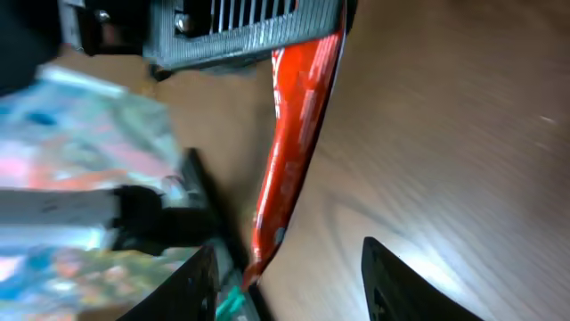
nearer to lens (point (237, 226) / point (192, 306)): point (192, 306)
nearer to lens (point (506, 264) / point (133, 267)): point (506, 264)
nearer to lens (point (413, 292) / point (533, 263)): point (413, 292)
